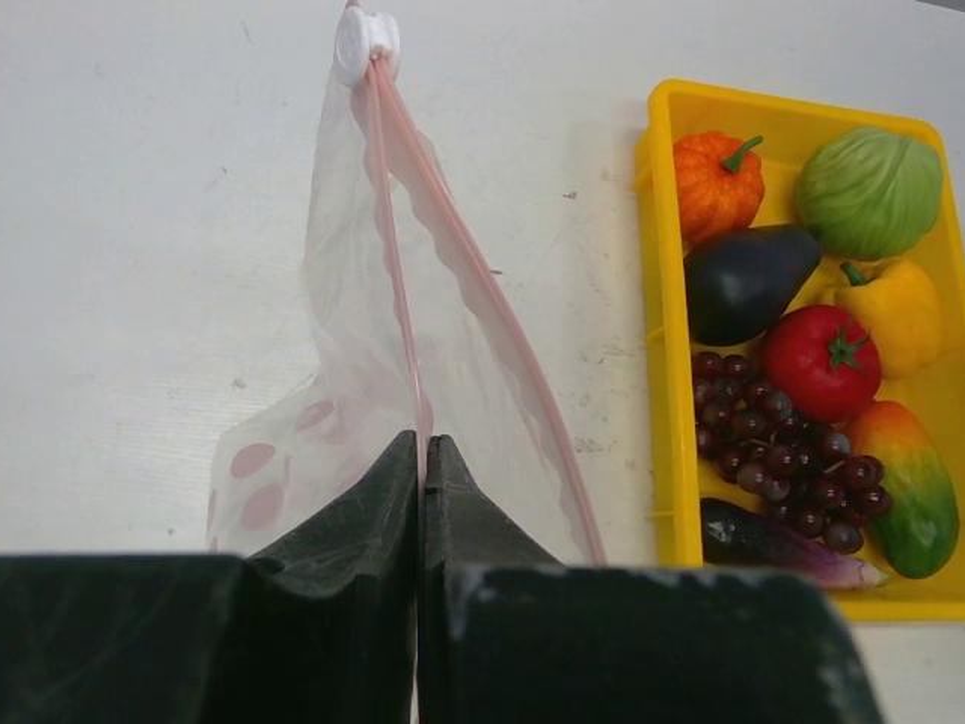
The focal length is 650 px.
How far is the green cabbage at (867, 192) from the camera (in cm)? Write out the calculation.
Real span ≈ 9.3 cm
Opposite edges: (849, 257), (886, 131)
Apparent span = √((886 - 849)² + (257 - 131)²) = 131 px
Distance = focal length · real span / apparent span = 650 · 9.3 / 131 = 46.1 cm
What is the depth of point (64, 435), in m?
0.39
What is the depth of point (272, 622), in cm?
4.2
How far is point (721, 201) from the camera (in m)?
0.46
